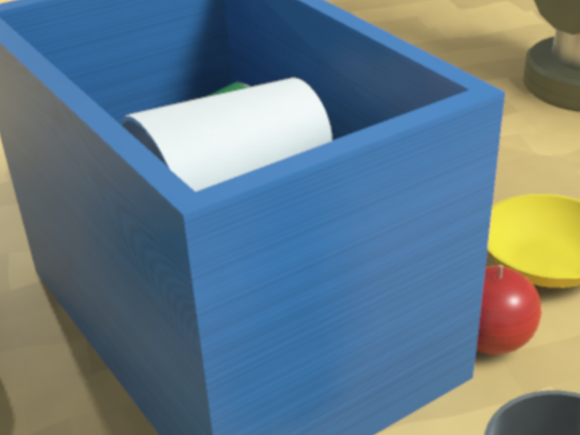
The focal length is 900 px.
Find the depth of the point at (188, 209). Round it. approximately 41 centimetres
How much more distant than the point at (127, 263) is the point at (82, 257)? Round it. approximately 8 centimetres
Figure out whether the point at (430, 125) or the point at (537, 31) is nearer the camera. the point at (430, 125)
